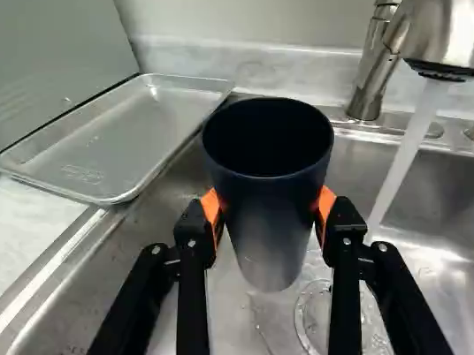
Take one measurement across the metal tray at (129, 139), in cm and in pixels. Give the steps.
Physical size: about 33.9 cm
Edge pixels: (43, 188), (230, 82)
Size in the image = sqrt((230 - 43)^2 + (188 - 82)^2) = 215 px
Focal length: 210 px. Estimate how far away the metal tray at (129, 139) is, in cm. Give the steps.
Distance = focal length * physical size / size in the image = 210 * 33.9 / 215 = 33.1 cm
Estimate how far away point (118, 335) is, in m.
0.080
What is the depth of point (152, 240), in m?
0.282
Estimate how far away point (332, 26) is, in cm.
39.1
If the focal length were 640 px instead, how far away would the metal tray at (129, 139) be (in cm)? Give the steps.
Distance = focal length * physical size / size in the image = 640 * 33.9 / 215 = 100.9 cm
